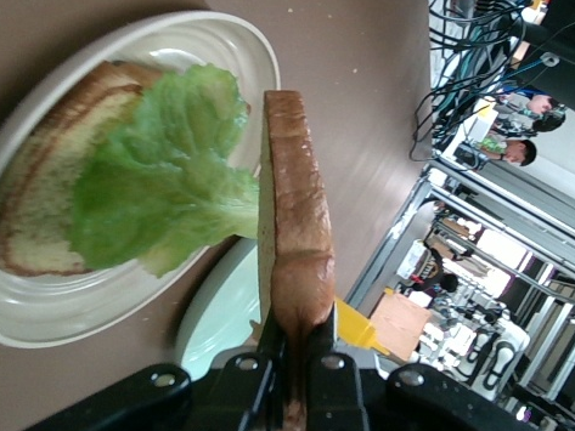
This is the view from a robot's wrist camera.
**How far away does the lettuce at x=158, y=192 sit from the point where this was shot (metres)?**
0.23 metres

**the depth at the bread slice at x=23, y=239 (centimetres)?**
19 centimetres

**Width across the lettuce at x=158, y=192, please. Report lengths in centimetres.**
8 centimetres

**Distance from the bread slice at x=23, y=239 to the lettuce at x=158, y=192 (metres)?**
0.06 metres

